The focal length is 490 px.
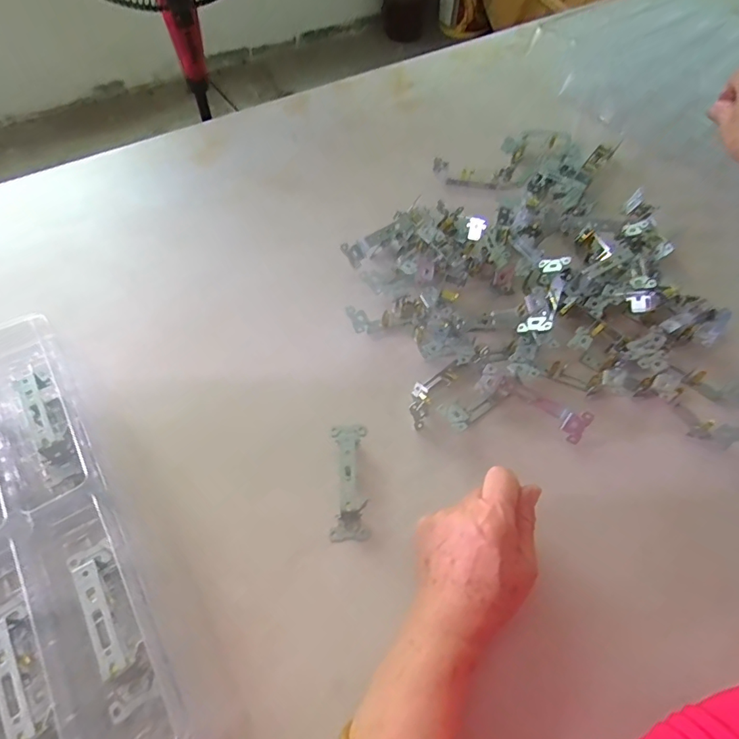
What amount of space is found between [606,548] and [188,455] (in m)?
0.380

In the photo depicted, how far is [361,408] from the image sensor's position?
481mm

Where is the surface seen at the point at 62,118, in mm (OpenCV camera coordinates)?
(-1266, -1038, 2026)

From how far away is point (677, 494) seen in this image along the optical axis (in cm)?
43.6

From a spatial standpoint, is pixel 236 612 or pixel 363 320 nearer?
pixel 236 612

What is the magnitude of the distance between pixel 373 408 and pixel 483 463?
11.6cm

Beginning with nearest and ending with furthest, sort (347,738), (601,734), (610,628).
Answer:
(347,738)
(601,734)
(610,628)

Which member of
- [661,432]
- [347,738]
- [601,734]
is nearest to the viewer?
[347,738]

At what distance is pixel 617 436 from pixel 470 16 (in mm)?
2547

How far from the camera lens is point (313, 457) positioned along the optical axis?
0.464 metres

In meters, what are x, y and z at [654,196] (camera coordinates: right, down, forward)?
(0.441, -0.267, 0.760)

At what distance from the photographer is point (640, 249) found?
0.589 meters

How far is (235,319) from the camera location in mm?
548

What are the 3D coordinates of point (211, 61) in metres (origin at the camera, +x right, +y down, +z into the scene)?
(-0.703, -1.369, 2.182)

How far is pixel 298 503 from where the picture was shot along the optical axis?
0.436 m

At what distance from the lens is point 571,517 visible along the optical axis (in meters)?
0.429

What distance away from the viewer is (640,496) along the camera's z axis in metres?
0.435

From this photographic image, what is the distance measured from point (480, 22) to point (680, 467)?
2522mm

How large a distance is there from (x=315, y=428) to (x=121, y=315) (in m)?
0.252

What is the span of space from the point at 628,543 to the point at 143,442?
0.441m

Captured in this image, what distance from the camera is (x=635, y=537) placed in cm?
42.1

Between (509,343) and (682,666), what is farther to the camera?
(509,343)
